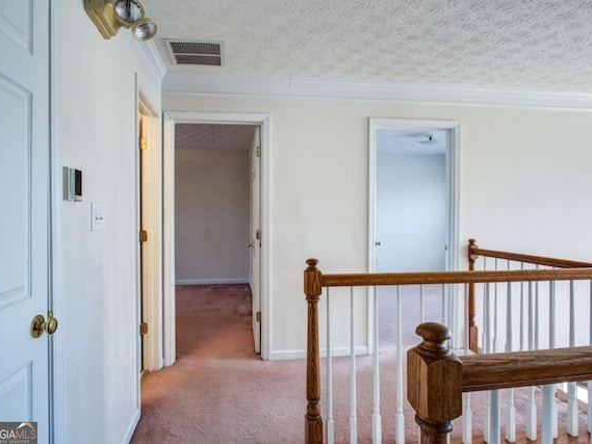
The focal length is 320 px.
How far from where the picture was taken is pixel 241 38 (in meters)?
1.99

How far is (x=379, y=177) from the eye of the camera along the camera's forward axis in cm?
576

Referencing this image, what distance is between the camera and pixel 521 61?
224 centimetres

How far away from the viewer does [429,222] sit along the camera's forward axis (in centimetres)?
584

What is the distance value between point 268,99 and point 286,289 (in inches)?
61.5

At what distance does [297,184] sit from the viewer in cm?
263

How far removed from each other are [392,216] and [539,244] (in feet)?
9.76

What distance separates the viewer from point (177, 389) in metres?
2.18

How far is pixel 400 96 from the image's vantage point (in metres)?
2.68

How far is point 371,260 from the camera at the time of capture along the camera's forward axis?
268 centimetres

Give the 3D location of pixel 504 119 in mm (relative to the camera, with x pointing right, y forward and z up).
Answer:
(1874, 2812, 926)

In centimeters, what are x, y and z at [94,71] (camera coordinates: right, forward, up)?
(-82, 132, 62)

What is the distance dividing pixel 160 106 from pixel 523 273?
2656 mm

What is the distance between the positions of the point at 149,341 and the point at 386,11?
2689mm

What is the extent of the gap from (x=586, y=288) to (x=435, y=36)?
2.72 metres

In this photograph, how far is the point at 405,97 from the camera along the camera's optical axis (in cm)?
269

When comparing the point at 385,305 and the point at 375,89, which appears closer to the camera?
the point at 375,89

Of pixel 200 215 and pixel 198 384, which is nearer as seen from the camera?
pixel 198 384

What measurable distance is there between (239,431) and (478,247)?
7.65 ft

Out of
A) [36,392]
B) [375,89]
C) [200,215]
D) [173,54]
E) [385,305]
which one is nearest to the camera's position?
[36,392]

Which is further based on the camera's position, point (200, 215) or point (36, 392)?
point (200, 215)

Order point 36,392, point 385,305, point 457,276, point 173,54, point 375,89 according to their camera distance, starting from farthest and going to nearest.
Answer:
1. point 385,305
2. point 375,89
3. point 173,54
4. point 457,276
5. point 36,392

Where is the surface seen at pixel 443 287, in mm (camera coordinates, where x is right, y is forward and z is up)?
(777, 1650, -344)
